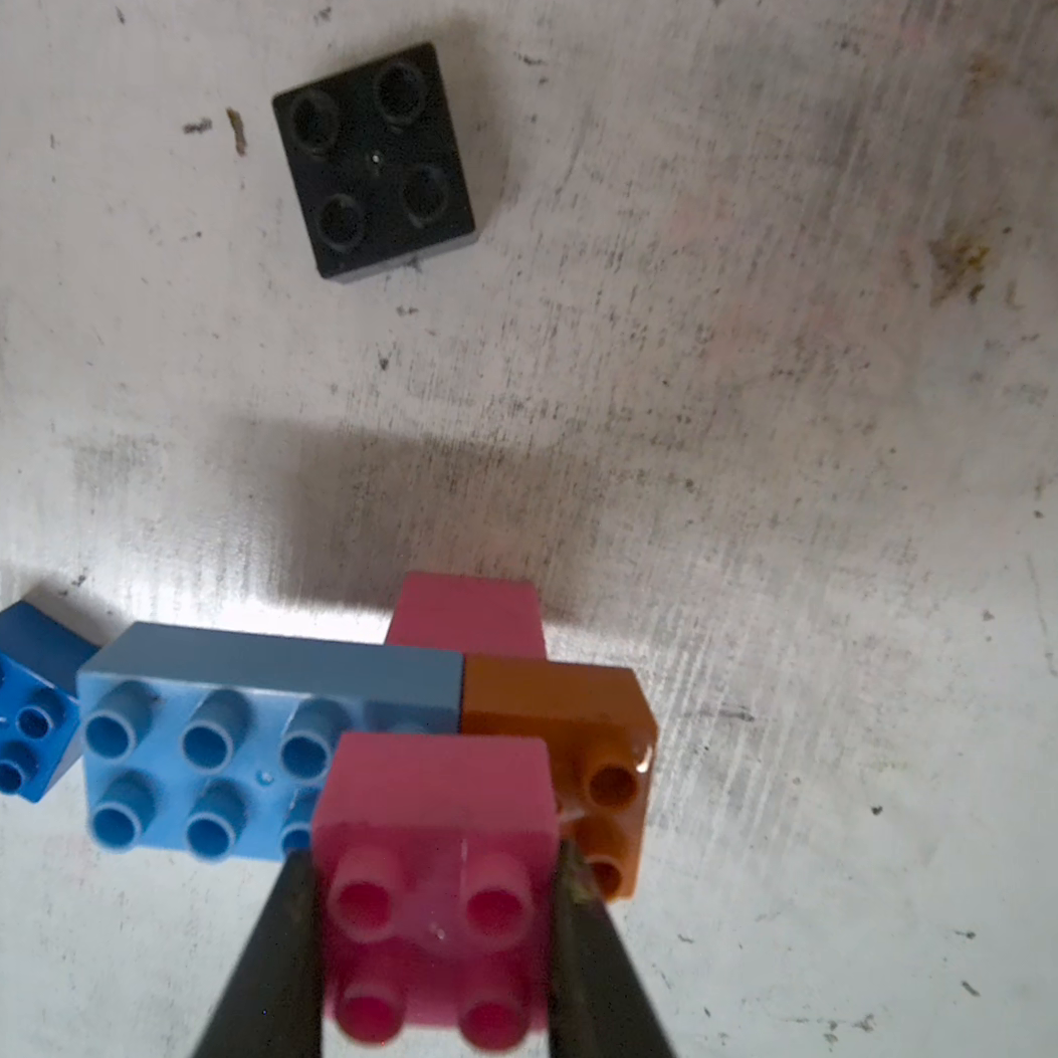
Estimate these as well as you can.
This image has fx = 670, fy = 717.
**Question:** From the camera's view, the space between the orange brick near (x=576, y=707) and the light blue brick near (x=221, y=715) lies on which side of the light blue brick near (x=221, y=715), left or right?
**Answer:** right

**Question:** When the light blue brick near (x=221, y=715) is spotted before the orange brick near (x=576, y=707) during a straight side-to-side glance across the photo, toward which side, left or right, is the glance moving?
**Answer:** right

